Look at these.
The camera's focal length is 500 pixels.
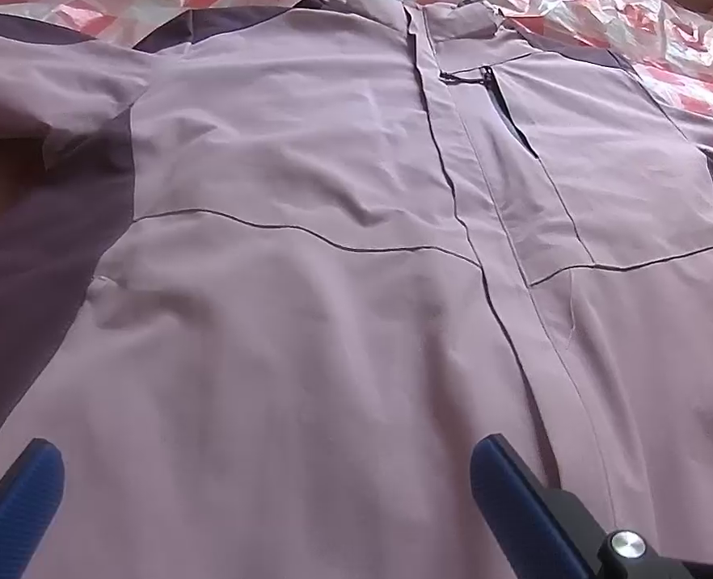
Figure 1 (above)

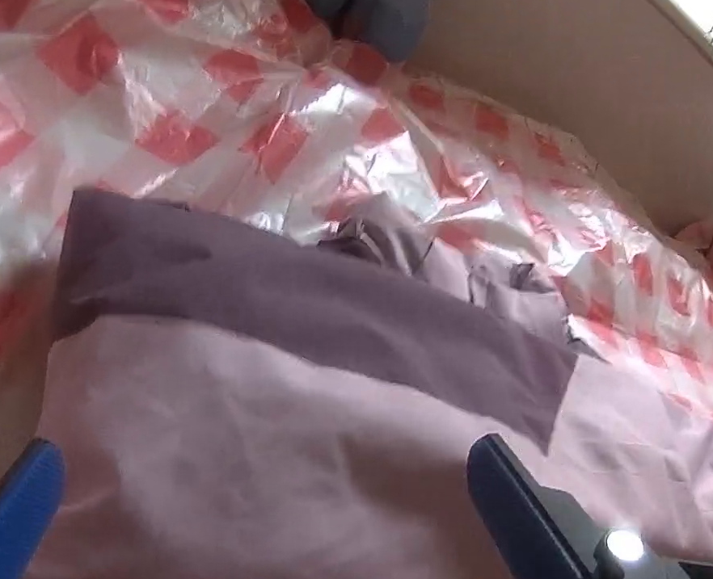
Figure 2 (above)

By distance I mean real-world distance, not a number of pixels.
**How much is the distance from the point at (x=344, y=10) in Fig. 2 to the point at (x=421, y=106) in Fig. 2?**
7.7 inches

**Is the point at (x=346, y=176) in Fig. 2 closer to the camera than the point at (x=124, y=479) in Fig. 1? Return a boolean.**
False

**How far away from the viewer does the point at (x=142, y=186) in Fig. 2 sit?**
11.9 inches

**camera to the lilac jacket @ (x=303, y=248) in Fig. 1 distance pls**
9.4 inches

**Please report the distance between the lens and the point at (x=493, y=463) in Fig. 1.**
4.3 inches

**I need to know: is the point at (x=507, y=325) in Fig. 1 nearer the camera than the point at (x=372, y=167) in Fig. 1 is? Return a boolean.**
True

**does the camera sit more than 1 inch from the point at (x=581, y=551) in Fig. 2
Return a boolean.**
True

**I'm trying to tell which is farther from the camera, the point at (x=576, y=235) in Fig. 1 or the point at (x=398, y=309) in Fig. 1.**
The point at (x=576, y=235) in Fig. 1

